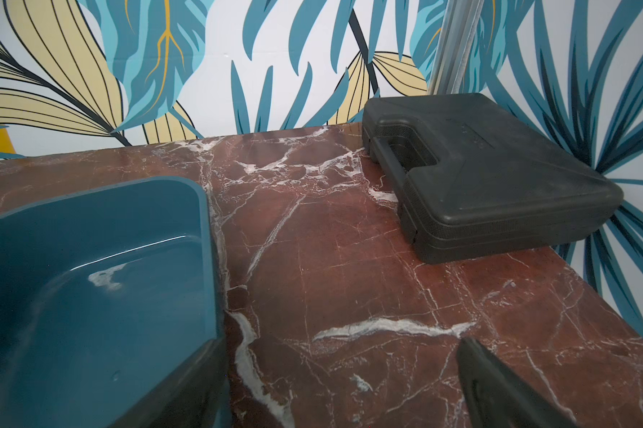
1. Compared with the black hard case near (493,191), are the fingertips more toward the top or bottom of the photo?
Bottom.
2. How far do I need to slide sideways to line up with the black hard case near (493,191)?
Right by 0.131 metres.
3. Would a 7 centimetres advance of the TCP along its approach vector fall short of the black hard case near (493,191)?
Yep.
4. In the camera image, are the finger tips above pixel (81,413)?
Yep.
